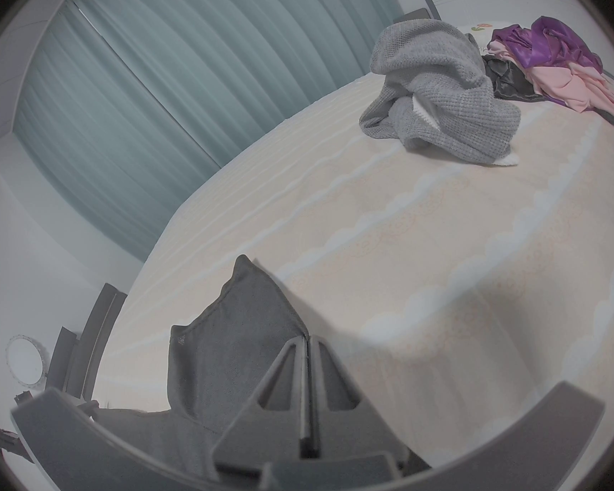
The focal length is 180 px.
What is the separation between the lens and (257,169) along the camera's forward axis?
0.43 meters

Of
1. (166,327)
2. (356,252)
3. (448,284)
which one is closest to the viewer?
(448,284)

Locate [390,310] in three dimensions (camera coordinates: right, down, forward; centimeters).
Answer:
(4.8, 3.6, 9.6)

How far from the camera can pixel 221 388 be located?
0.11 m

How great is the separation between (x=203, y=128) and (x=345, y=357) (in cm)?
149.2

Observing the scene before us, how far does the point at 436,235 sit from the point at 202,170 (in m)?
1.57

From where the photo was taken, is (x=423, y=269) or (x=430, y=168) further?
(x=430, y=168)

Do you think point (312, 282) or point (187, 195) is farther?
point (187, 195)

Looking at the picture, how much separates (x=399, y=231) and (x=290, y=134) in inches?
20.37

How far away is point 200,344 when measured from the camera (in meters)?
0.15

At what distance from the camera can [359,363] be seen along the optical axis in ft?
0.29

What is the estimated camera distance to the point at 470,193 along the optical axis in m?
0.10

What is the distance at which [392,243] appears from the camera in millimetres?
121

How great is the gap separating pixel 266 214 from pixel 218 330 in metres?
0.16

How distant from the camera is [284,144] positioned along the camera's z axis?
1.490 ft

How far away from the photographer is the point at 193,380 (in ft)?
0.41

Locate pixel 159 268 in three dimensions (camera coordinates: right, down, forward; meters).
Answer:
(-0.427, 0.068, 0.442)

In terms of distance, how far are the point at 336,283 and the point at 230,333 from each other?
9.9 cm

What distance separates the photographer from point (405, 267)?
0.10 meters

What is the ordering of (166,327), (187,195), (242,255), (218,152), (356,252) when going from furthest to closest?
1. (187,195)
2. (218,152)
3. (166,327)
4. (242,255)
5. (356,252)

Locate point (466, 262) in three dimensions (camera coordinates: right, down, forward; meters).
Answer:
(0.091, 0.010, 0.086)

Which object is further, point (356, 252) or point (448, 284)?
point (356, 252)

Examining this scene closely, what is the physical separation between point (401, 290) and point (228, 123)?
4.625ft
